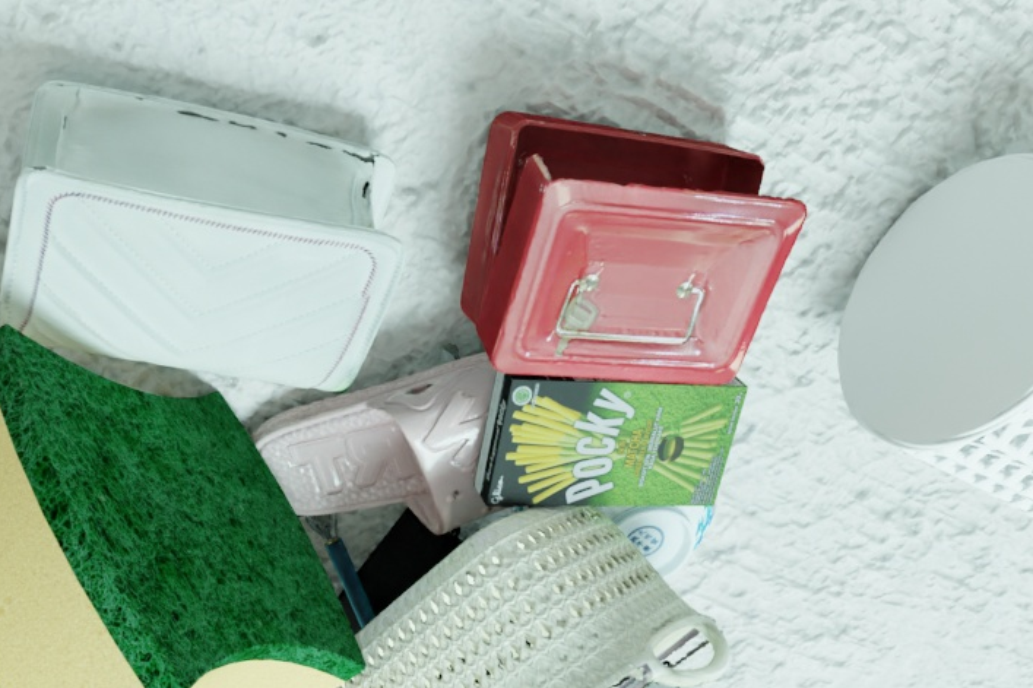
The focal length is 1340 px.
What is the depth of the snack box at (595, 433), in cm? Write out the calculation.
Edges: (483, 440), (732, 445)
True span ≈ 14.5 cm
Span in pixels = √((732 − 483)² + (445 − 440)²) = 249 px
Distance = focal length × true span ÷ span in pixels = 1340 × 14.5 ÷ 249 = 78.0 cm
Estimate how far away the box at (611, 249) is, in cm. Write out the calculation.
Edges: (467, 249), (793, 247)
True span ≈ 18.3 cm
Span in pixels = √((793 − 467)² + (249 − 247)²) = 326 px
Distance = focal length × true span ÷ span in pixels = 1340 × 18.3 ÷ 326 = 75.2 cm
